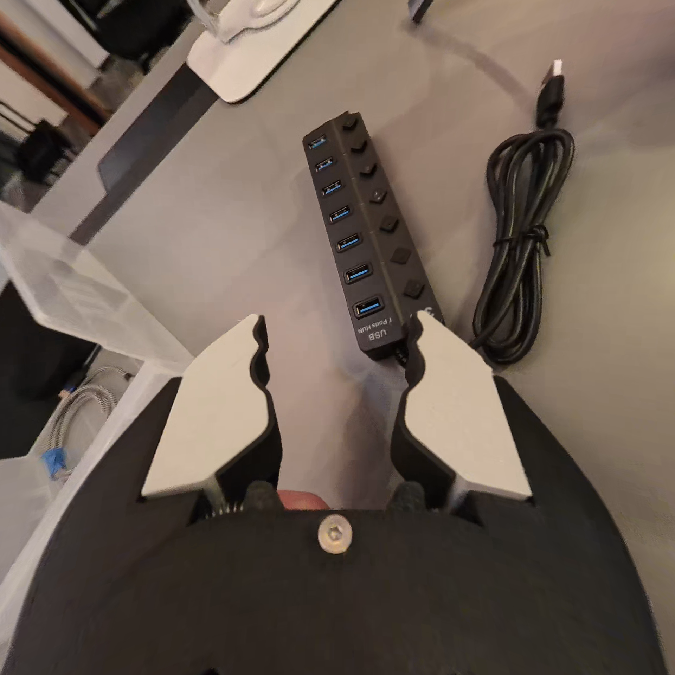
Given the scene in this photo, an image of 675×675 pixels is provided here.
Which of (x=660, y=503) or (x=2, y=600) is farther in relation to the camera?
(x=2, y=600)

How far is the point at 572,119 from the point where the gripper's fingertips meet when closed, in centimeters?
17.3

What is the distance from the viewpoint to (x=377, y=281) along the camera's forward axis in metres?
0.157

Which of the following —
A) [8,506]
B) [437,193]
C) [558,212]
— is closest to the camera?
[558,212]

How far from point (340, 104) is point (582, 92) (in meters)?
0.162

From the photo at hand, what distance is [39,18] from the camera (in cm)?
225.8

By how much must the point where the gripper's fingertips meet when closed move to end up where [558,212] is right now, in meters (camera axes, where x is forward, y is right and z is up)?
(0.008, 0.117, 0.056)

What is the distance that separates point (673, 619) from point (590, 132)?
219 millimetres

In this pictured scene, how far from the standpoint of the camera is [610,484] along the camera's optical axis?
0.384 ft

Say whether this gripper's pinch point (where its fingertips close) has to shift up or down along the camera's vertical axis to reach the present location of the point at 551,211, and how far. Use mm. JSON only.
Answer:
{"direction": "up", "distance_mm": 57}

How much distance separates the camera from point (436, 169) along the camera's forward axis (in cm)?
18.4

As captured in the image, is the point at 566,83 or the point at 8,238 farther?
the point at 8,238

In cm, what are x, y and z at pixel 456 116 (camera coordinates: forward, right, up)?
(18.8, 7.9, 14.6)

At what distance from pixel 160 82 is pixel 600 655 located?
0.564 metres

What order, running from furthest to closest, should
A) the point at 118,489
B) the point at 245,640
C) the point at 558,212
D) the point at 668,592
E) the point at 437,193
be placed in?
the point at 437,193, the point at 558,212, the point at 668,592, the point at 118,489, the point at 245,640

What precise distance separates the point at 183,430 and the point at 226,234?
216 mm

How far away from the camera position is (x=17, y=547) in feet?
0.698

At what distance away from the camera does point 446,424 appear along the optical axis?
0.073 metres

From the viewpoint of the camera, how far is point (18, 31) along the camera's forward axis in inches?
60.43

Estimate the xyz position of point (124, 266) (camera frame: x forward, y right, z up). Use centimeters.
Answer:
(29.3, -22.0, 7.4)

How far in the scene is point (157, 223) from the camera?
0.950 ft

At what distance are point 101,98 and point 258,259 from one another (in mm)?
3640

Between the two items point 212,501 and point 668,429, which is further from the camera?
point 668,429

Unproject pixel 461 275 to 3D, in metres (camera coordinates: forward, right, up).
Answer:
(0.162, 0.071, 0.035)

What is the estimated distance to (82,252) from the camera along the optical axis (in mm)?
301

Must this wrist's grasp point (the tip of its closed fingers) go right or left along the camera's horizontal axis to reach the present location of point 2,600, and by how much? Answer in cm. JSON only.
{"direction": "left", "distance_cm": 19.2}

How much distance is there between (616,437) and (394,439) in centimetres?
11.2
